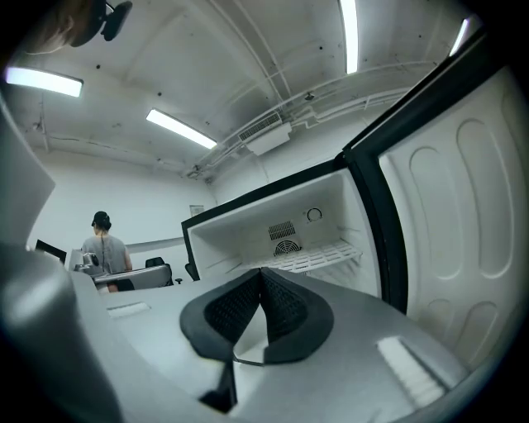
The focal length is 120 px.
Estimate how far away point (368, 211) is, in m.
0.161
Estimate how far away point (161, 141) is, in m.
1.904
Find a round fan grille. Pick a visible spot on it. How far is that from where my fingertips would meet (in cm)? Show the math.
Where the fingertips would meet: at (256, 268), depth ≈ 10.7 cm
Round fan grille: at (286, 246), depth ≈ 40.3 cm
Forward = object depth - fingertip depth = 40.3 - 10.7 = 29.6 cm
Right of the fingertips ≈ 8.1 cm
Down from the fingertips ≈ 7.1 cm
Distance = sqrt(forward^2 + right^2 + down^2) = sqrt(29.6^2 + 8.1^2 + 7.1^2) = 31.5 cm
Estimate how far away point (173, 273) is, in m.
2.038
